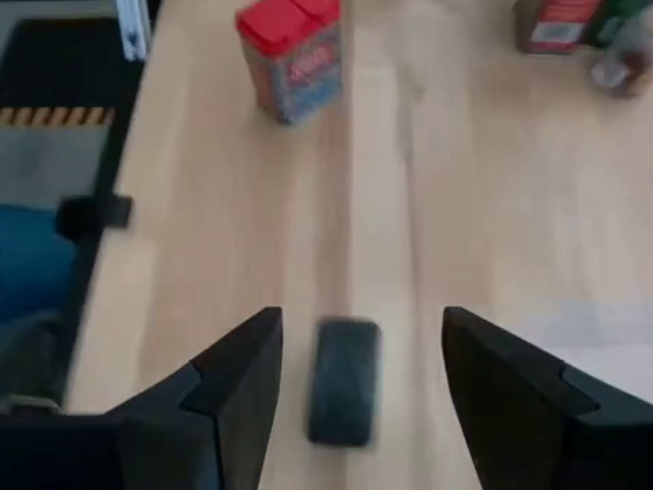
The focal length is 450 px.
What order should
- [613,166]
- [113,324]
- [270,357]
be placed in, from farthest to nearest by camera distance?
[613,166] → [113,324] → [270,357]

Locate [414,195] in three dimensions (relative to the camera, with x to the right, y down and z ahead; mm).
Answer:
(65, -36, 326)

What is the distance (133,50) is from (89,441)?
437mm

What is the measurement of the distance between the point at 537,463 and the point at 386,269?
23.9cm

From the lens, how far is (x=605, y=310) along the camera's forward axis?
286mm

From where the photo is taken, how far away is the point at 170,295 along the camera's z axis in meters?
0.308

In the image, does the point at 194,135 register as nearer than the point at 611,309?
No

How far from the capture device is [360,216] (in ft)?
1.057

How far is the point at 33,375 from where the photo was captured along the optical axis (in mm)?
271

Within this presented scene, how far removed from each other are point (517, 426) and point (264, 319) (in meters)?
0.052

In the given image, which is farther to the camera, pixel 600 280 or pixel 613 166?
pixel 613 166

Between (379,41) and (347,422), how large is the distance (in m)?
0.321

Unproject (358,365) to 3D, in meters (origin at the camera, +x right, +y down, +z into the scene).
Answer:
(0.015, 0.055, 0.204)

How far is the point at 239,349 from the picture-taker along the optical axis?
78 millimetres

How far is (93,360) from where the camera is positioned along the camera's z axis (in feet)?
0.964

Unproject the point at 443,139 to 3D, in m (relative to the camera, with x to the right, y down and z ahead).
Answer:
(0.090, -0.081, 0.343)

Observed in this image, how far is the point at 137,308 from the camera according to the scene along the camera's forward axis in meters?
0.306

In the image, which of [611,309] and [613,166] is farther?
[613,166]

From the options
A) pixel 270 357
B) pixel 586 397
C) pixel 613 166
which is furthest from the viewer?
pixel 613 166

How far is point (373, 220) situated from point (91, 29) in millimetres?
1784

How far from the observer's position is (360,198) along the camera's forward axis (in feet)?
1.077

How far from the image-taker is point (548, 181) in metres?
0.324

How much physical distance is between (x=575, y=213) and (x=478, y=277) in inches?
3.42
